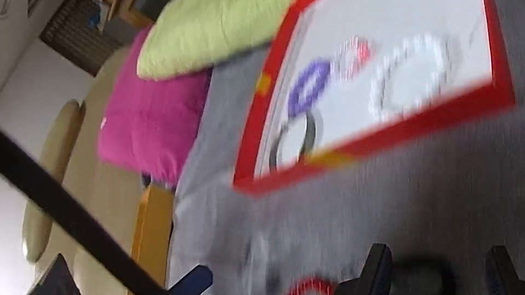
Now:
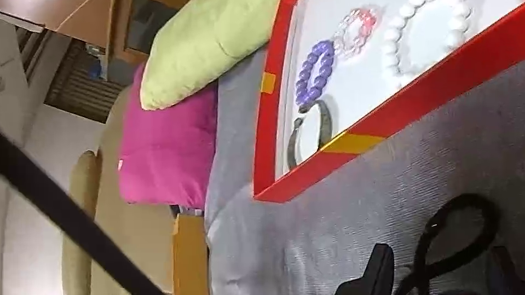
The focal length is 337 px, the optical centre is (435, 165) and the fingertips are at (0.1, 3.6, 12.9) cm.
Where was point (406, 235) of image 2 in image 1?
[363, 243]
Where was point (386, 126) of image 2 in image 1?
[362, 149]
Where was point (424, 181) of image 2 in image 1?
[386, 201]
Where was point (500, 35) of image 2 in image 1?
[466, 98]
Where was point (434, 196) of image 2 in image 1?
[393, 215]
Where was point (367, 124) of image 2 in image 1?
[347, 144]
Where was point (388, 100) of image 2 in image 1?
[367, 129]
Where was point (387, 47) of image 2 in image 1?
[375, 81]
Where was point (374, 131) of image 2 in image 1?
[351, 151]
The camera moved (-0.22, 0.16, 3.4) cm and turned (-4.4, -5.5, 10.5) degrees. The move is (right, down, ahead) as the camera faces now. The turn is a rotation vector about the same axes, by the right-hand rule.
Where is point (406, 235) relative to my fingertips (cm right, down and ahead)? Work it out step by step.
In image 1: (363, 243)
Lens distortion: too large to triangulate
Estimated depth ≈ 16.9 cm
Right of the camera = (x − centre x) × depth / focal length = (406 − 435) × 16.9 / 337 = -1.5 cm
Down from the camera = (y − centre y) × depth / focal length = (235 − 165) × 16.9 / 337 = 3.5 cm
Offset = (right, down, depth) − fingertips = (-1.5, 3.5, 16.9) − (0.1, 3.6, 12.9) = (-1.6, -0.1, 4.0) cm
If I closed now, would that point be between the fingertips? no
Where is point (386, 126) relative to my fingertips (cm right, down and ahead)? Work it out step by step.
In image 1: (362, 149)
Lens distortion: small
Without the rotation = (362, 149) rotated by (4.4, 5.5, -10.5) degrees = (391, 134)
Parallax in y = 134 − 126 = 8 px, too small to triangulate
Estimated depth ≈ 18.1 cm
Right of the camera = (x − centre x) × depth / focal length = (386 − 435) × 18.1 / 337 = -2.6 cm
Down from the camera = (y − centre y) × depth / focal length = (126 − 165) × 18.1 / 337 = -2.1 cm
Offset = (right, down, depth) − fingertips = (-2.6, -2.1, 18.1) − (0.1, 3.6, 12.9) = (-2.7, -5.7, 5.2) cm
If I closed now, would that point be between the fingertips? no
